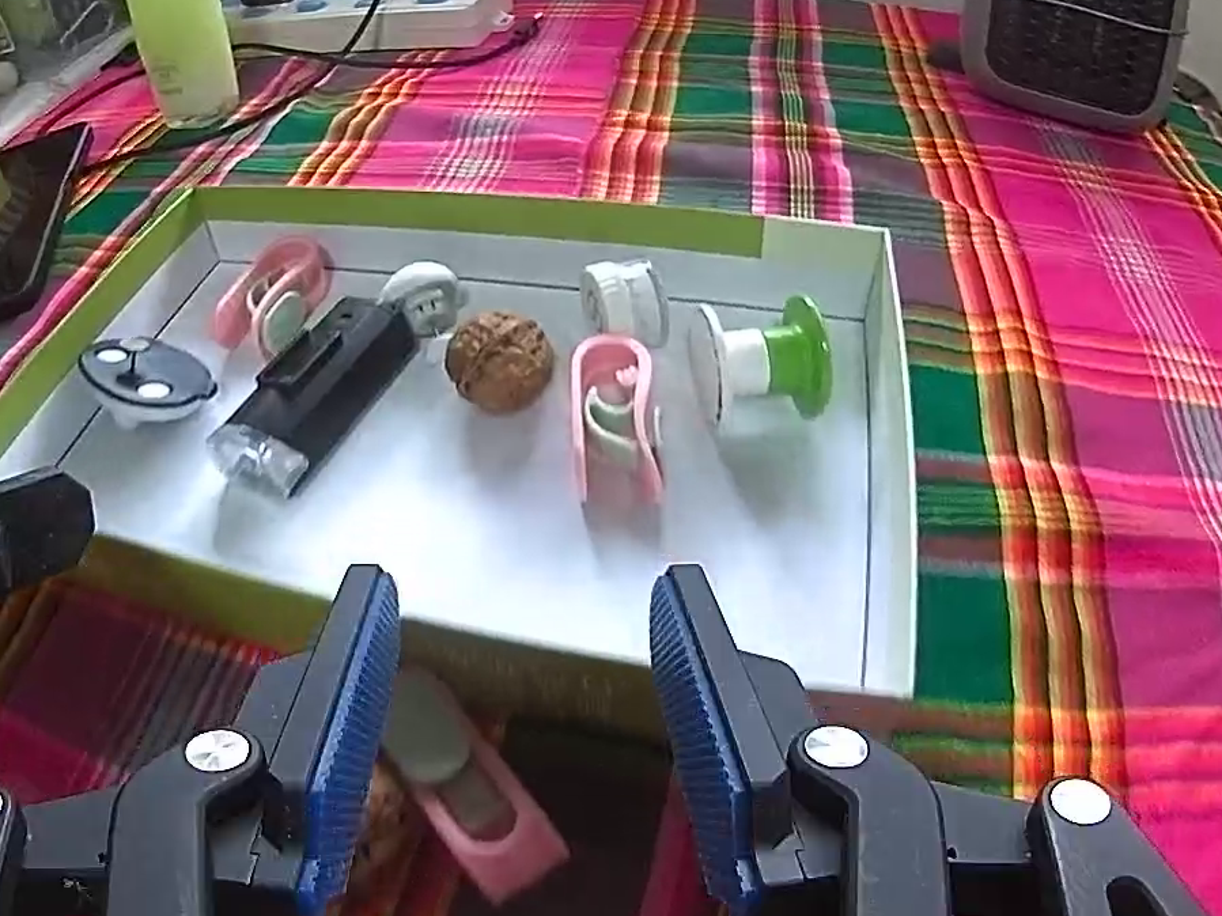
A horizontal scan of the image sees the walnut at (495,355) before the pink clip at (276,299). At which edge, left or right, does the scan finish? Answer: left
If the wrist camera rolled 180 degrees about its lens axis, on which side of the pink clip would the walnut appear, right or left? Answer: left
